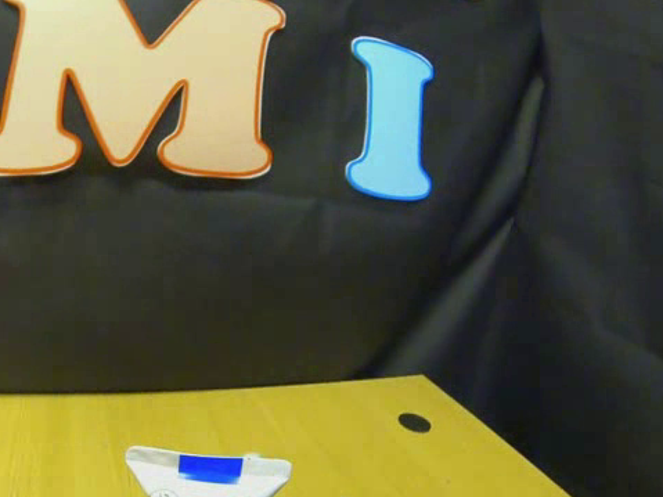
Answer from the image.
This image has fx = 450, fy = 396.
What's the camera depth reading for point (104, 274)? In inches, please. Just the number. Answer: 18.7
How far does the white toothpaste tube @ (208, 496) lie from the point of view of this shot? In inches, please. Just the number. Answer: 4.2
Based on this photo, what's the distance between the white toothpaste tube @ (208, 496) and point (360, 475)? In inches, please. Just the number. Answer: 18.1
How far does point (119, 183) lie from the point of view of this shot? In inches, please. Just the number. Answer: 18.1
